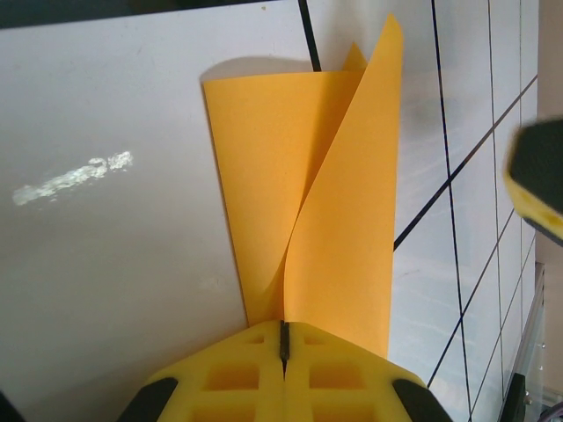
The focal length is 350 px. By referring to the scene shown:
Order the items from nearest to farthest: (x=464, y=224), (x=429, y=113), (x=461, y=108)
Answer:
(x=429, y=113) → (x=461, y=108) → (x=464, y=224)

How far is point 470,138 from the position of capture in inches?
8.56

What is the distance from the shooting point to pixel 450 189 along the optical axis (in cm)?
19.8

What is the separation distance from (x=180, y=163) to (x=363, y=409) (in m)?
0.058

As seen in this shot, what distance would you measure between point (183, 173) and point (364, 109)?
54 millimetres

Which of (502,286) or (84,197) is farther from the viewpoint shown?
(502,286)

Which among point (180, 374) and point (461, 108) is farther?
point (461, 108)

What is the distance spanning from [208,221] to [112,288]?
0.024m

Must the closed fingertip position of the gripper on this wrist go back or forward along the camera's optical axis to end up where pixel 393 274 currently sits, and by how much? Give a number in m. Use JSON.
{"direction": "forward", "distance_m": 0.058}

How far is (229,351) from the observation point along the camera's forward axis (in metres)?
0.074

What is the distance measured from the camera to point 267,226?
0.089 m

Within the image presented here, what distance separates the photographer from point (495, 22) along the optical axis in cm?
24.2

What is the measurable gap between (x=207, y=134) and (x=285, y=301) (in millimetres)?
48

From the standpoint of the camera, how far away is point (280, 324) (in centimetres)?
8.8

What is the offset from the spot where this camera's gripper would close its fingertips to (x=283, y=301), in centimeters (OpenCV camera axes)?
(0.0, -1.0, 0.0)

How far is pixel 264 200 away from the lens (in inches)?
3.43

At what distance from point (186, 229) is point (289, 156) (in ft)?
0.106

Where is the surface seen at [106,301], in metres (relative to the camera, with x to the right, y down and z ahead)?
(-0.032, 0.017, 0.065)

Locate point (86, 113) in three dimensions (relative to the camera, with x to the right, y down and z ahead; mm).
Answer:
(-34, -17, 60)

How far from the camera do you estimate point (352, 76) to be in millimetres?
102

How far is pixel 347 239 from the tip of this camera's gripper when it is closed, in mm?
33

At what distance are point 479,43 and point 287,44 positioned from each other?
0.618ft

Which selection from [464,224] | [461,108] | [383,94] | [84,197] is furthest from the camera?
[464,224]

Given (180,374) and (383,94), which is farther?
(383,94)

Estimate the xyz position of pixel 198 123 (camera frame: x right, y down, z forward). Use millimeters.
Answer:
(-18, -20, 76)

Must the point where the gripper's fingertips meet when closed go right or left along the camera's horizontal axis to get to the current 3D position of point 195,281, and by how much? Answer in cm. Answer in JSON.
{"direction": "left", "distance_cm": 2.0}

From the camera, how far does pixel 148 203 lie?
6.9cm
